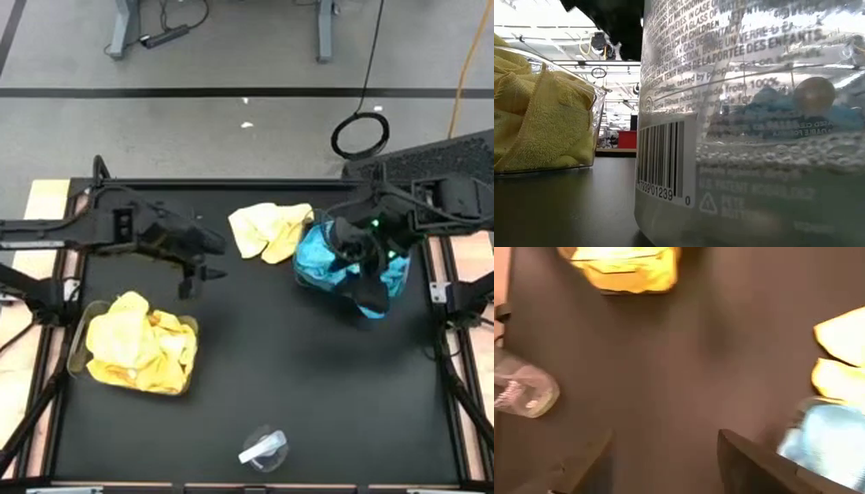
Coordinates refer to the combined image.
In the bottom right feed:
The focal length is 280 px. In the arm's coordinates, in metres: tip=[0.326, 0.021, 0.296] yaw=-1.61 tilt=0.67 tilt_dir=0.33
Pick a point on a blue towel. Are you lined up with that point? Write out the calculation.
Blue towel: at (848, 450)
Going straight down, the gripper lands at: (710, 459)
Error right in the image ~ 0.131 m
Error up in the image ~ 0.003 m
Image right, in the arm's axes = (cos(yaw), sin(yaw)) = (cos(-1.61), sin(-1.61)) = (-0.039, -0.999)
Image up, in the arm's axes = (-sin(yaw), cos(yaw)) = (0.999, -0.039)
Move = error right * image right + error up * image up = 0.131 * (-0.039, -0.999) + 0.003 * (0.999, -0.039) = (-0.002, -0.131) m
Target = tip + move = (0.326, 0.021) + (-0.002, -0.131) = (0.324, -0.110) m
Distance to move = sqrt((-0.002)**2 + (-0.131)**2) = 0.131 m
Lined up (within 0.02 m)? 0.131 >= 0.02, so no
